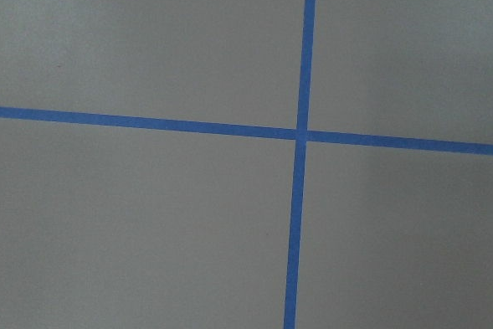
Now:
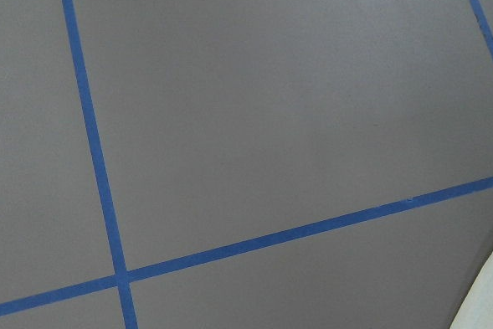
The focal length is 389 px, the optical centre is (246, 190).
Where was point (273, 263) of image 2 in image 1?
[442, 167]
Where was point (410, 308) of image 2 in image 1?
out of view
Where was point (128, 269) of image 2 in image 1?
[308, 129]
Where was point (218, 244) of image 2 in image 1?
[397, 133]
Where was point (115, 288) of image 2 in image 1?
[294, 141]
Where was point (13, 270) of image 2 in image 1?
[211, 96]
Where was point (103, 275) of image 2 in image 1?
[286, 127]
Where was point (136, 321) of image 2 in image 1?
[305, 176]
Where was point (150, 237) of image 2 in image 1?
[338, 107]
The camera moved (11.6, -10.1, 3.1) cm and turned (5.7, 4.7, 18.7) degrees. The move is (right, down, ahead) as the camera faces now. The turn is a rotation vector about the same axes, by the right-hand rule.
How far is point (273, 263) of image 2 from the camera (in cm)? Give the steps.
In image 1: (442, 167)
Lens distortion: small
With the camera's turn undone = (442, 167) rotated by (-5.7, -4.7, -18.7) degrees = (392, 151)
Disparity in x = 392 - 273 = 119 px
Pixels from centre = 392 - 246 = 146 px
Depth = (focal length · move right - pixels from centre · move ahead) / disparity = (389 · 11.6 - 146 · 3.1) / 119 = (4512.4 - 452.6) / 119 = 4059.8 / 119 = 34.1 cm
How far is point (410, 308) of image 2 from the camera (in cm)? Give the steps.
In image 1: out of view, so can't triangulate
Estimated depth ≈ 34.2 cm
